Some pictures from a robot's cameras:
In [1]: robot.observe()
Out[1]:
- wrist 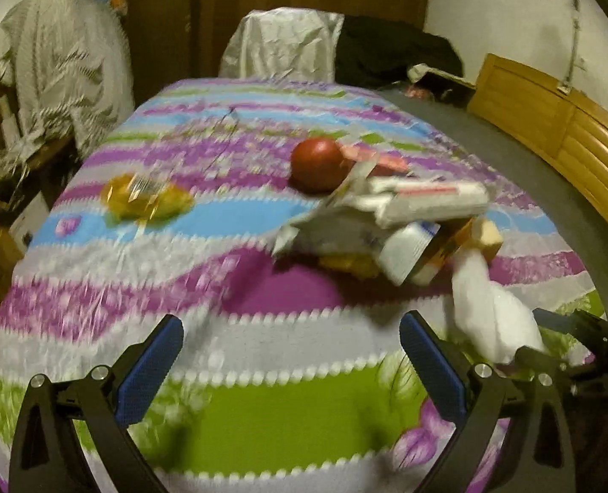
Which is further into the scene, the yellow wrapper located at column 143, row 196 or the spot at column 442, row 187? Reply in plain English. the yellow wrapper located at column 143, row 196
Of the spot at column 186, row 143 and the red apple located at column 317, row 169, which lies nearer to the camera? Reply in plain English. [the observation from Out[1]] Going with the red apple located at column 317, row 169.
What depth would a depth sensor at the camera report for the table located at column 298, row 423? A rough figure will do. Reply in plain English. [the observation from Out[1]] The table located at column 298, row 423 sits about 128 millimeters away.
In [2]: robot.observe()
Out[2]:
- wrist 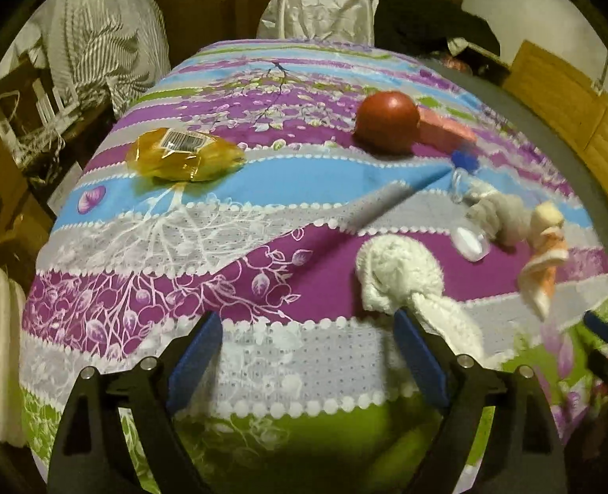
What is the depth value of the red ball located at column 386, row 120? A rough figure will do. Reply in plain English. Its depth is about 211 millimeters.
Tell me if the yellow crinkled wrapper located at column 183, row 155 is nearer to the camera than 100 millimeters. no
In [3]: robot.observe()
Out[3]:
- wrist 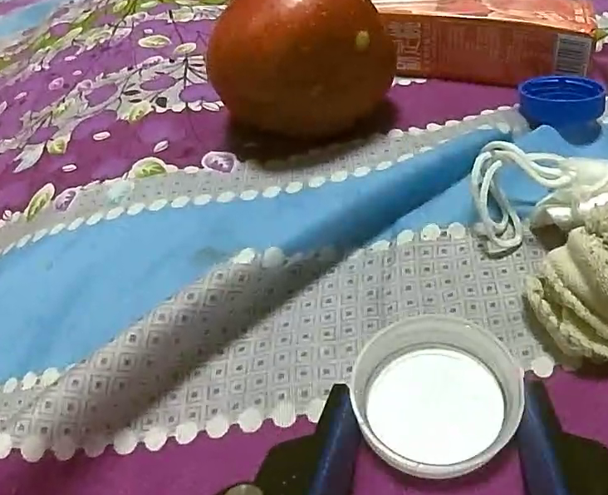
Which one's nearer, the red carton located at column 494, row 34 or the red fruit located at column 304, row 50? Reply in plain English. Should be the red fruit.
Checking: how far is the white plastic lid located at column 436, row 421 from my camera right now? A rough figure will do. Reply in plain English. I'd estimate 110 millimeters.
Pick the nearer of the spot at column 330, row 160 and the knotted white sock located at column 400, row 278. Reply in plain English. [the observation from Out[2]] The knotted white sock located at column 400, row 278 is the nearer one.
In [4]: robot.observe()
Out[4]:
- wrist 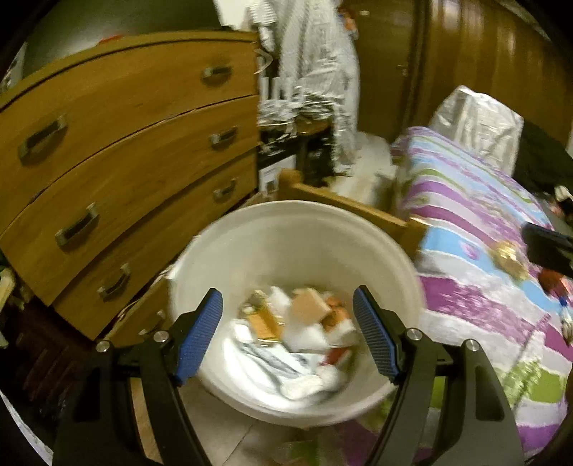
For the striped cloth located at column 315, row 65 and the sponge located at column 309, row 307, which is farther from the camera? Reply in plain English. The striped cloth is further.
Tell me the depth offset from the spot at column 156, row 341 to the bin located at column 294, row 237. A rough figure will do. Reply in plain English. That's about 235 millimeters.
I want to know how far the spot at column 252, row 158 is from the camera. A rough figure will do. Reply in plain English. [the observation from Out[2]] About 212 millimeters.
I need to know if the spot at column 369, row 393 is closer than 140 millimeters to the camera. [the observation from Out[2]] yes
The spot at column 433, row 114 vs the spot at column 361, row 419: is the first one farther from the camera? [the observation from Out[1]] yes
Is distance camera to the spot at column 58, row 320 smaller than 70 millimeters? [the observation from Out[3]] no
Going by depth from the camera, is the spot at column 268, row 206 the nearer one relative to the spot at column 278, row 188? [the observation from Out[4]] yes
